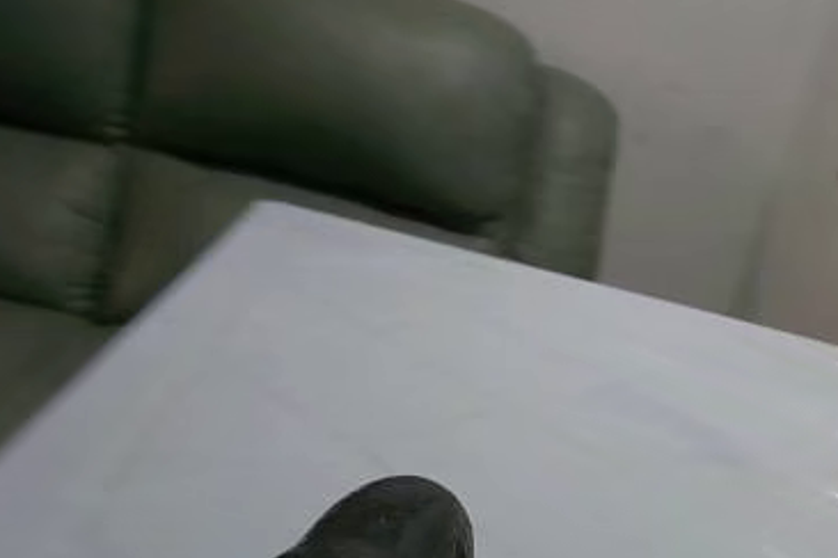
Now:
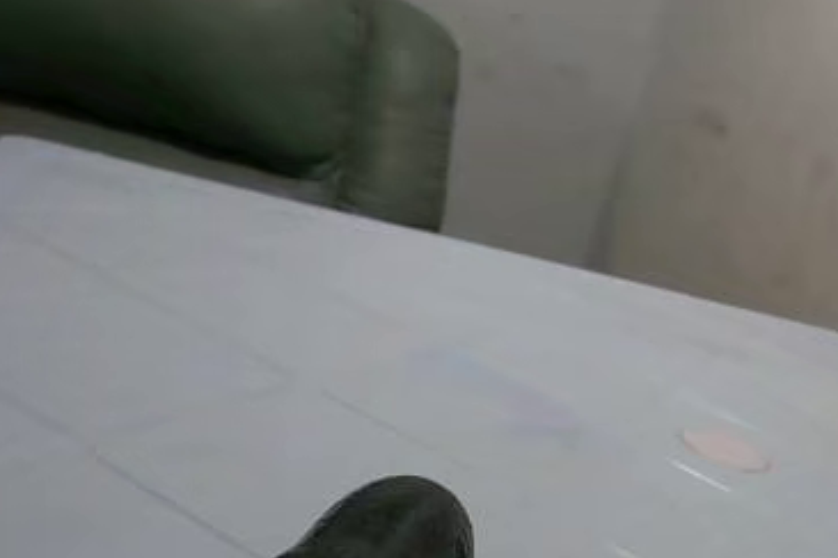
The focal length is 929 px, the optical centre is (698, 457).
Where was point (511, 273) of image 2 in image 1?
[673, 319]
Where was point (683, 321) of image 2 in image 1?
[830, 367]
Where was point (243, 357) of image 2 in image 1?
[463, 384]
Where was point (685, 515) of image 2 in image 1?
out of view
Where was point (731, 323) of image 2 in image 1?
out of view
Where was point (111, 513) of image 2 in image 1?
hidden
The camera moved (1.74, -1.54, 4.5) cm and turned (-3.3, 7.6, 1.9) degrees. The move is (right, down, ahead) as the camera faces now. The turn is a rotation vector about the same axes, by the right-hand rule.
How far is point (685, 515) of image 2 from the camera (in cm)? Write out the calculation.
In image 1: out of view, so can't triangulate
Estimated depth ~ 41.0 cm
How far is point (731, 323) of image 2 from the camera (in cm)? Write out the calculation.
In image 1: out of view, so can't triangulate
Estimated depth ~ 81.8 cm
